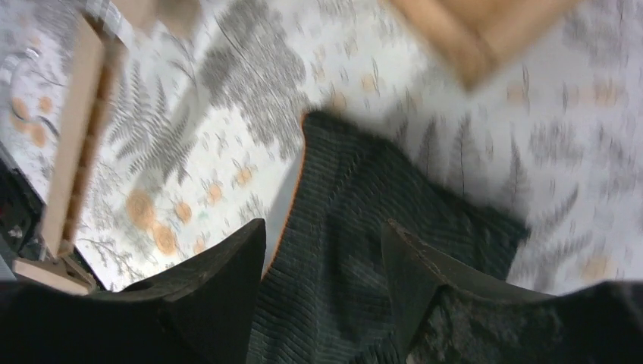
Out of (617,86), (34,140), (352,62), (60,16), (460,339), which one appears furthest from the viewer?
(34,140)

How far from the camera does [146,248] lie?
33.0cm

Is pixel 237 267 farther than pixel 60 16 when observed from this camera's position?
No

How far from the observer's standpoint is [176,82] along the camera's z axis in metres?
0.286

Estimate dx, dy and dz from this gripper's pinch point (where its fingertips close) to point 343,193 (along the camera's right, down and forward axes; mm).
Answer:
(13, -12, 71)

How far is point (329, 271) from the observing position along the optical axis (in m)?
0.231

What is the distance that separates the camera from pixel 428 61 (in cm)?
20.6

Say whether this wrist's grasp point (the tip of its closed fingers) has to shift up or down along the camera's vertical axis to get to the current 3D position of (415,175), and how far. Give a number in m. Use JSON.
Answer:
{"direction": "up", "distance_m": 0.024}

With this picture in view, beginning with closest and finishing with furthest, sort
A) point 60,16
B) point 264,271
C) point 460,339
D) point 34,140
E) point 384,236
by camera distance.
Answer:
point 460,339
point 384,236
point 264,271
point 60,16
point 34,140

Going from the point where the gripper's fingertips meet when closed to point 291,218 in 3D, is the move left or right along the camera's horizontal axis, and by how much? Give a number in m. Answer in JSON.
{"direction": "left", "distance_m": 0.024}

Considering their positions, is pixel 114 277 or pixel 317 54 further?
pixel 114 277

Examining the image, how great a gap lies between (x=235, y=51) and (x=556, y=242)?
10.19 inches

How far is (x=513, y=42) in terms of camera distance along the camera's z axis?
0.141m

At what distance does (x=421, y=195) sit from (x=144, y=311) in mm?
169

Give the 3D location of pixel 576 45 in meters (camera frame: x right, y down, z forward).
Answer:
(0.137, -0.076, 0.176)

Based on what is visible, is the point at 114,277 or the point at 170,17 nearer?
the point at 170,17

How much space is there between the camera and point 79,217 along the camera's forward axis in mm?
236

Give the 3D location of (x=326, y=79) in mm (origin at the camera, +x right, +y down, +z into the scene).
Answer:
(1, -76, 233)

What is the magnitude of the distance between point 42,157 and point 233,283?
1.365 ft

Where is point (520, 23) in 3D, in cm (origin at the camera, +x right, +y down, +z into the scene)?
(8.4, -6.9, 13.9)

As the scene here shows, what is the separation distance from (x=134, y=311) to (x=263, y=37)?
24.0 centimetres

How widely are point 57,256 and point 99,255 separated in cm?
12.0

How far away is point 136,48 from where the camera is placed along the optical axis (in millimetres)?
299

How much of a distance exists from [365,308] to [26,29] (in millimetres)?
456

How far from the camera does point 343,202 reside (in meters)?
0.222

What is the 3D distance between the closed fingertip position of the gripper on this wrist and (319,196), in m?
0.088

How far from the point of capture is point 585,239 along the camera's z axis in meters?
0.186
